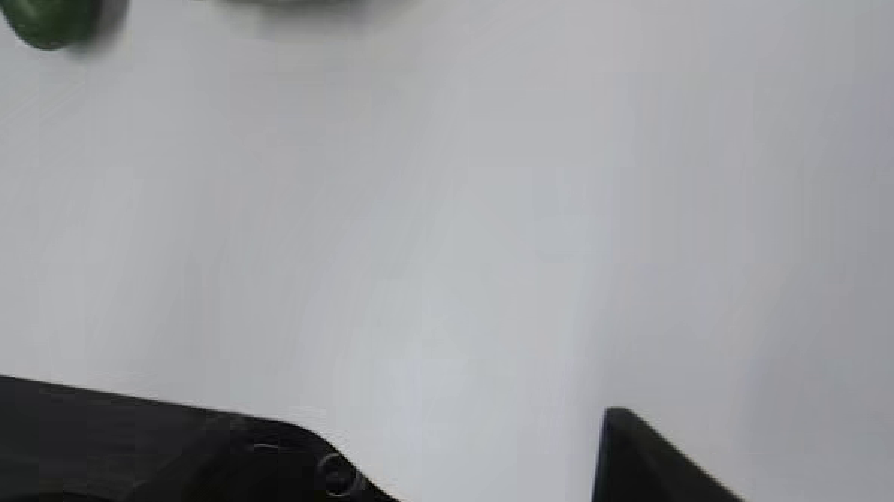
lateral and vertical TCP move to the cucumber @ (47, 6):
15.3 centimeters to the left, then 6.0 centimeters up
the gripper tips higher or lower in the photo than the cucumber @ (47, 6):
lower
